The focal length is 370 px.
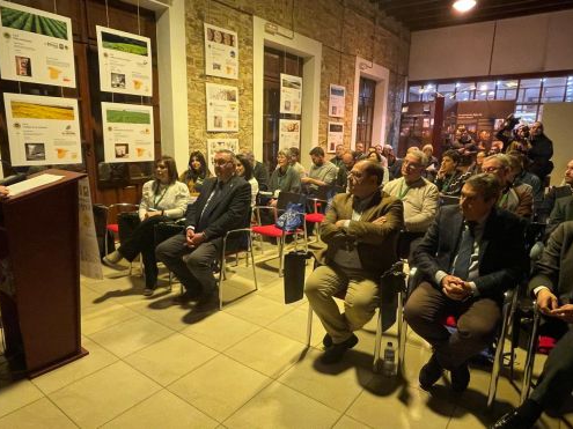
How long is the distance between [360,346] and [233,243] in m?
1.34

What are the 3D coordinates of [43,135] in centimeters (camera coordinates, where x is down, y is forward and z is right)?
(-83, 378, -256)

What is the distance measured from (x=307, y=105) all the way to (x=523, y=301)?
19.7 ft

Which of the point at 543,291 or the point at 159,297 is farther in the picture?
the point at 159,297

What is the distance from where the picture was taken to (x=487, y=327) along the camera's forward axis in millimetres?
1885

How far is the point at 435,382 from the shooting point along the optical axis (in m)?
2.19

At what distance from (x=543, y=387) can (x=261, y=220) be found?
12.6 feet

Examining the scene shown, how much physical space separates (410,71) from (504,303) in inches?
410

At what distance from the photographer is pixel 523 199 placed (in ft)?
9.61

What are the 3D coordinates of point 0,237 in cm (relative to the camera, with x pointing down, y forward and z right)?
(13, 202, -161)

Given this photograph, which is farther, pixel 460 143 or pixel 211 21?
pixel 460 143

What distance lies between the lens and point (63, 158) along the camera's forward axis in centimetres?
397

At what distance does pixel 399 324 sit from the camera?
7.42 feet

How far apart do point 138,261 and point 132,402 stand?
2.46m

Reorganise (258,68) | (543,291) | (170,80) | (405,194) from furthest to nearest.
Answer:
(258,68) → (170,80) → (405,194) → (543,291)

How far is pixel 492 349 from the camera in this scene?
252cm

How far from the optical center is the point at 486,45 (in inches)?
387

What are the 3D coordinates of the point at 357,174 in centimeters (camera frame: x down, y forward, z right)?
(-26, 239, 45)

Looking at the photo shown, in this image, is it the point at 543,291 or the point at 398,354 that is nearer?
the point at 543,291

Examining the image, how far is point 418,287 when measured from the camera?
7.30ft

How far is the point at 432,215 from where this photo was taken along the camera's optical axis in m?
3.04

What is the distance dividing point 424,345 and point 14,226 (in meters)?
2.67

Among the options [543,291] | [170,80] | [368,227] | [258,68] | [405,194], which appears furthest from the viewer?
[258,68]
